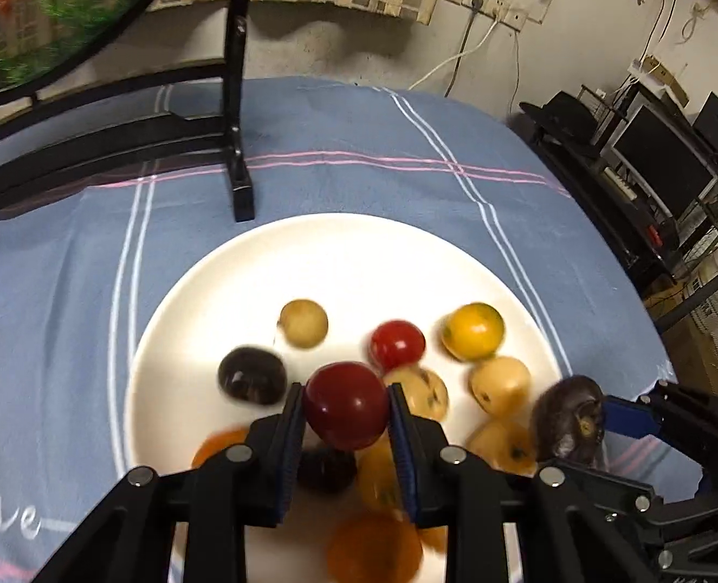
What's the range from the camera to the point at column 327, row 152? 30.4 cm.
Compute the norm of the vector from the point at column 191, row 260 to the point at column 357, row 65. 87.7 cm.
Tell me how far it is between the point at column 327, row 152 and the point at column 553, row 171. 95.5 cm.
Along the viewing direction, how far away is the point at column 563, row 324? 25.3 cm.
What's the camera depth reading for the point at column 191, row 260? 21.5 cm.
